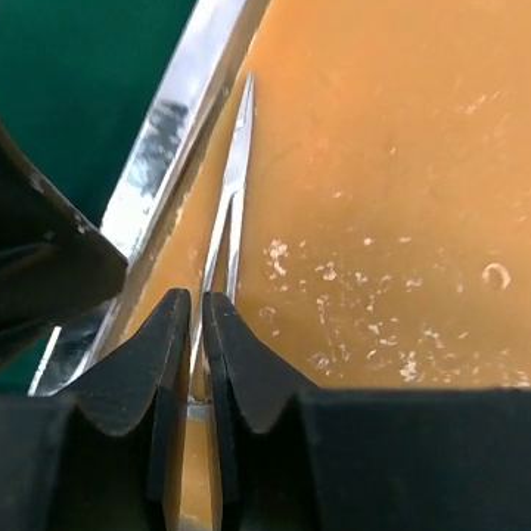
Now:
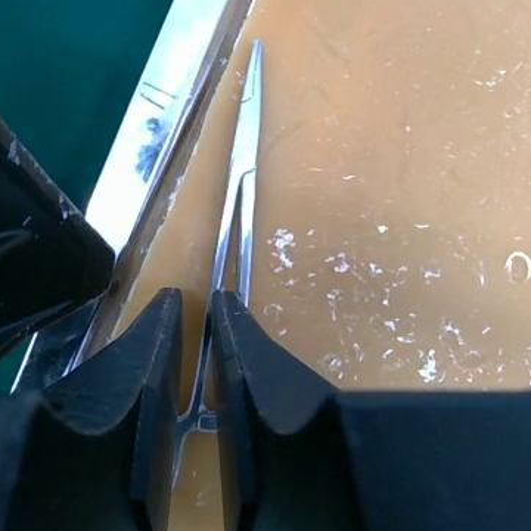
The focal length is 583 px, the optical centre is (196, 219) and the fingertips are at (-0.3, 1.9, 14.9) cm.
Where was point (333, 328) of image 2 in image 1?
[322, 330]
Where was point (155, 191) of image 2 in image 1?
[166, 205]
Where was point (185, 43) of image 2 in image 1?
[189, 77]
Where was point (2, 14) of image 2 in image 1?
[34, 52]
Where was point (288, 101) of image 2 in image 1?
[283, 126]
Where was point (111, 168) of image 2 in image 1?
[123, 187]
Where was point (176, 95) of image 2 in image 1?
[181, 122]
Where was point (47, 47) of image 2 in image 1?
[73, 81]
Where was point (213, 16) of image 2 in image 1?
[215, 54]
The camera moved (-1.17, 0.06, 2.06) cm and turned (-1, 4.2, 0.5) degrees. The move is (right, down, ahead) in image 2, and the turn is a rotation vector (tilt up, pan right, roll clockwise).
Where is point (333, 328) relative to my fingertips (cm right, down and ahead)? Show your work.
In image 1: (322, 330)
Lens distortion: small
With the camera's turn undone = (322, 330) rotated by (1, -4.2, -0.5) degrees = (278, 317)
Parallax in x = 278 - 333 = -55 px
Pixels from centre = 278 - 196 = 82 px
Depth = (focal length * move right - pixels from centre * move ahead) / parallax = (583 * (-1.17) - 82 * 2.06) / (-55) = (-682.11 - 168.92) / (-55) = -851.03 / (-55) = 15.5 cm
Right of the camera = (x - centre x) * depth / focal length = (333 - 196) * 15.5 / 583 = 3.6 cm
Down from the camera = (y - centre y) * depth / focal length = (328 - 219) * 15.5 / 583 = 2.9 cm
From the fingertips = (right, down, depth) - fingertips = (3.6, 2.9, 15.5) - (-0.3, 1.9, 14.9) = (3.9, 1.0, 0.6) cm
Would the fingertips close on that exact spot? maybe
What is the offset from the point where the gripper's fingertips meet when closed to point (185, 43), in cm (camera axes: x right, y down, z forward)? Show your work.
In image 1: (189, 77)
Lens distortion: small
With the camera's turn undone = (189, 77) rotated by (1, -4.2, -0.5) degrees = (145, 66)
Parallax in x = 145 - 185 = -40 px
Pixels from centre = 145 - 196 = -51 px
Depth = (focal length * move right - pixels from centre * move ahead) / parallax = (583 * (-1.17) - (-51) * 2.06) / (-40) = (-682.11 - (-105.06)) / (-40) = -577.05 / (-40) = 14.4 cm
Right of the camera = (x - centre x) * depth / focal length = (185 - 196) * 14.4 / 583 = -0.3 cm
Down from the camera = (y - centre y) * depth / focal length = (43 - 219) * 14.4 / 583 = -4.3 cm
From the fingertips = (right, down, depth) - fingertips = (-0.3, -4.3, 14.4) - (-0.3, 1.9, 14.9) = (0.0, -6.2, -0.5) cm
Would the fingertips close on that exact spot? no
